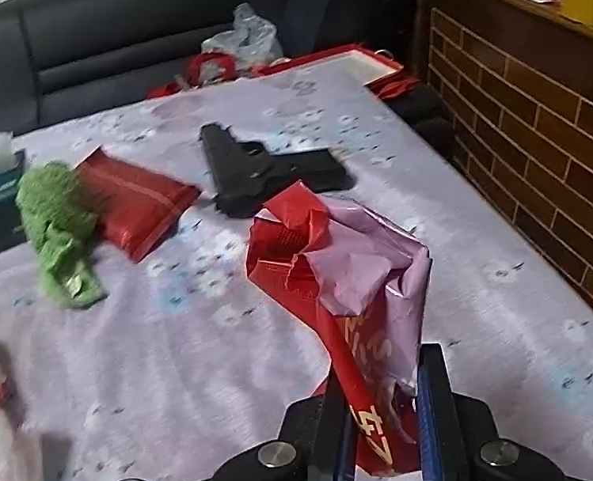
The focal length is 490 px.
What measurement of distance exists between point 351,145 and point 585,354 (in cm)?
29.9

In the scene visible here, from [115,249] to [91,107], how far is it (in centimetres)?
103.5

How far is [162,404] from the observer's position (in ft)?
0.888

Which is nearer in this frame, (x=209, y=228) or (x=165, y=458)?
(x=165, y=458)

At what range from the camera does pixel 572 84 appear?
25.24 inches

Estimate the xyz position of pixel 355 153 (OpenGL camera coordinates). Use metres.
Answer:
(0.056, 0.084, -0.459)

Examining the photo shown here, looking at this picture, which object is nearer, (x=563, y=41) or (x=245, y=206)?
(x=245, y=206)

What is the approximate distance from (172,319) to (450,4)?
38.09 inches

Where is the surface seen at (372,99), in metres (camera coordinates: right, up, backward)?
(0.088, 0.169, -0.561)

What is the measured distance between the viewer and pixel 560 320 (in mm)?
280

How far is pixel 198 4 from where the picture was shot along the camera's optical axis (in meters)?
1.254

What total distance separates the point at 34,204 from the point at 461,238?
340 mm

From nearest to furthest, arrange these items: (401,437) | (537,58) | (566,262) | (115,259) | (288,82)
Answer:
(401,437) < (115,259) < (288,82) < (537,58) < (566,262)

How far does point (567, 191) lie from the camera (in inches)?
28.51

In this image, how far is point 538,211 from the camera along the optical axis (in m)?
0.816

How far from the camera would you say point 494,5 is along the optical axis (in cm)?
78.6

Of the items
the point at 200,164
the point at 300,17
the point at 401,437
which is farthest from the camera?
the point at 300,17

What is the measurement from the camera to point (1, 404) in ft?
0.894

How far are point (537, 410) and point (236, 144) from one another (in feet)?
1.146

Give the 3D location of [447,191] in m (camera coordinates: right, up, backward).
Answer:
(0.128, 0.042, -0.400)

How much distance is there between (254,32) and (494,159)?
712mm

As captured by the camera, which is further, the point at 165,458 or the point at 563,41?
the point at 563,41

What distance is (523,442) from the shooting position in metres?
0.224
